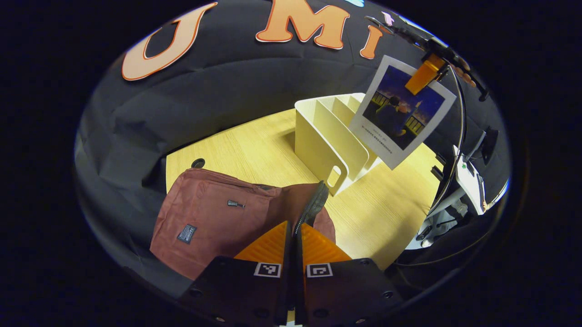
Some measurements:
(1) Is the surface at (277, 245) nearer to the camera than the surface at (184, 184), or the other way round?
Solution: The surface at (277, 245) is nearer the lens.
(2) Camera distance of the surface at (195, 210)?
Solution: Approximately 25.1 centimetres.
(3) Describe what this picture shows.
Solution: A fisheye view from a gripper shows a table with a fabric bag and a slotted file organizer on it, a photo print held up by a clip, and large letters on a dark backdrop behind.
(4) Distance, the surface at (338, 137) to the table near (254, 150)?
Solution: That's roughly 28.9 centimetres.
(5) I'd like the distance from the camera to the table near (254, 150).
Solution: The table near (254, 150) sits about 50.6 centimetres away.
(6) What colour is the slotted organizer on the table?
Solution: The organizer is cream or off-white.
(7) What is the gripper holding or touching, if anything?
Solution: The gripper seems to have a dark strap or handle at its fingertips, by the reddish-brown bag.
